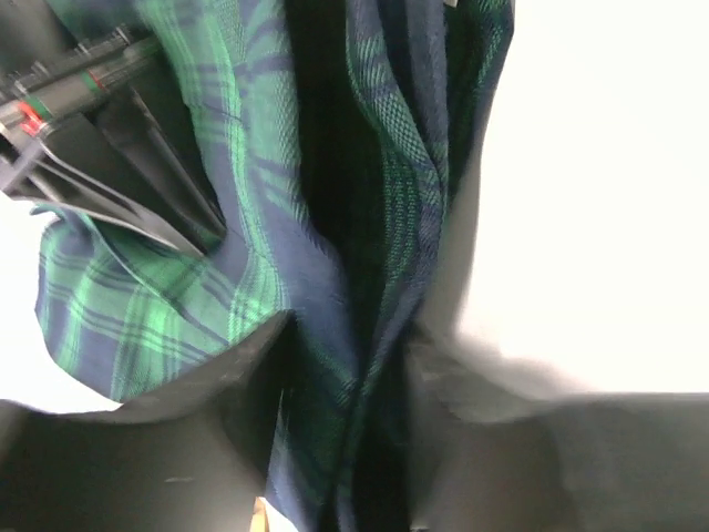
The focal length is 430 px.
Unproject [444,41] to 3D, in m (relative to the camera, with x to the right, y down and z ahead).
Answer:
(0.022, -0.057, 0.107)

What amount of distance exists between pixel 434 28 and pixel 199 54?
10.6 centimetres

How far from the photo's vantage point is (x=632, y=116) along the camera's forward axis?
88mm

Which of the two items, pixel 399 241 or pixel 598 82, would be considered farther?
pixel 399 241

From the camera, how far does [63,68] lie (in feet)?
0.56

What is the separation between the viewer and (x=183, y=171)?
0.622 feet

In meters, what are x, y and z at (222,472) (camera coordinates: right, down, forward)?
(-0.031, 0.045, 0.098)

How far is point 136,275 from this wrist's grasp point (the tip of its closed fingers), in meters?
0.11

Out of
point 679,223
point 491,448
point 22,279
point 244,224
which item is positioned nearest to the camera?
point 491,448

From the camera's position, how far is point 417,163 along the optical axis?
111 mm

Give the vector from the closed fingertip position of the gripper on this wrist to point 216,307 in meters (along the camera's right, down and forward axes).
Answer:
(-0.054, -0.001, 0.034)

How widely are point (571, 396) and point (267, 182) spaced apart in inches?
4.07

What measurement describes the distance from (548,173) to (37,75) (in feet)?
0.62

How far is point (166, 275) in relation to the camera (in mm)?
205

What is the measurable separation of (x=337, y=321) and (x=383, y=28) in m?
0.08

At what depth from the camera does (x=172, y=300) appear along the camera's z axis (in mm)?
201

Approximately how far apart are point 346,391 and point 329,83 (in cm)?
8.9

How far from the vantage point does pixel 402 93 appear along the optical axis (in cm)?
11.1

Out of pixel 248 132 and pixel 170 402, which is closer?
pixel 170 402

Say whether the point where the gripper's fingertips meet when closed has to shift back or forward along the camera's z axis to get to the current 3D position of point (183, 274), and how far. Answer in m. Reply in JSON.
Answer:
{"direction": "forward", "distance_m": 0.053}

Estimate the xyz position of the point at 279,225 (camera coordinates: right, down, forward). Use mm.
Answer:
(-23, -14, 128)

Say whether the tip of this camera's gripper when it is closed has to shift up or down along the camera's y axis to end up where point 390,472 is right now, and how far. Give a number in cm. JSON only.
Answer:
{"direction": "down", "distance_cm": 4.7}

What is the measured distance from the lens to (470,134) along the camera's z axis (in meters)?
0.12

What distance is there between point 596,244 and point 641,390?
0.119 feet

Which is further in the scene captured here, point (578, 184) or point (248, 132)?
point (248, 132)

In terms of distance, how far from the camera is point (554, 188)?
0.10 meters

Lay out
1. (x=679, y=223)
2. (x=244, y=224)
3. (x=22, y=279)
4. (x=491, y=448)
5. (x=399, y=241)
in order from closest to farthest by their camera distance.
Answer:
(x=491, y=448) → (x=679, y=223) → (x=399, y=241) → (x=244, y=224) → (x=22, y=279)
